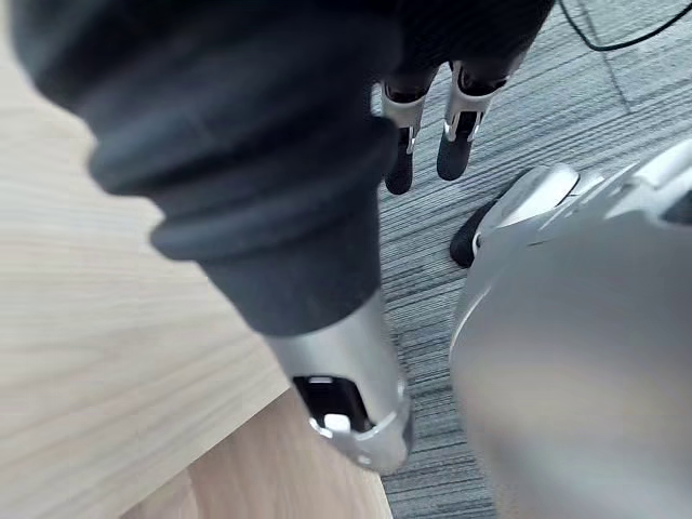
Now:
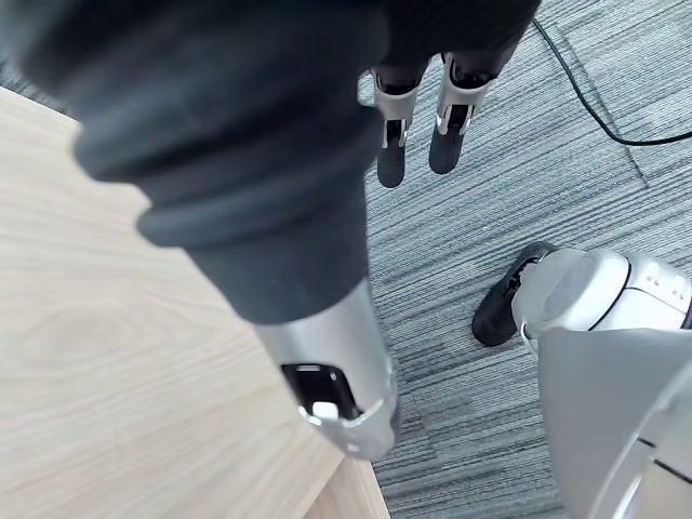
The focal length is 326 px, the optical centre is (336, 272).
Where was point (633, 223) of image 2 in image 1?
[613, 148]
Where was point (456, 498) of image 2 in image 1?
[426, 409]
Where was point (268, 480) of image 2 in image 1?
[249, 348]
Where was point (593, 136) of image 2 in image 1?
[581, 61]
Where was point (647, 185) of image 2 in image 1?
[629, 111]
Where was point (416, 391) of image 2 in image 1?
[395, 311]
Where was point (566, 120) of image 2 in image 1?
[556, 43]
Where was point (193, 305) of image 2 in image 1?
hidden
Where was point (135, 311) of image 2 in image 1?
hidden
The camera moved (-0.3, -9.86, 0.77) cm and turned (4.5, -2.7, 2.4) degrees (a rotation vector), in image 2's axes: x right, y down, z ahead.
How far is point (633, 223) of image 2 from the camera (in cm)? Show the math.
Same point in image 1: (613, 148)
Lens distortion: small
Corrected for the turn = (613, 148) rotated by (-4.5, 2.7, -2.4) degrees = (627, 160)
Shift in y = 160 - 223 = -63 px
Pixels from centre = 160 - 272 = -112 px
Depth = (focal length * move down - pixels from centre * move ahead) / shift = (326 * (-9.86) - (-112) * 0.77) / (-63) = (-3214.36 - (-86.24)) / (-63) = -3128.12 / (-63) = 49.7 cm
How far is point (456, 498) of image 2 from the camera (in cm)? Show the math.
Same point in image 1: (426, 409)
Lens distortion: small
Corrected for the turn = (426, 409) rotated by (-4.5, 2.7, -2.4) degrees = (453, 438)
Shift in y = 438 - 498 = -60 px
Pixels from centre = 438 - 272 = 166 px
Depth = (focal length * move down - pixels from centre * move ahead) / shift = (326 * (-9.86) - 166 * 0.77) / (-60) = (-3214.36 - 127.82) / (-60) = -3342.18 / (-60) = 55.7 cm
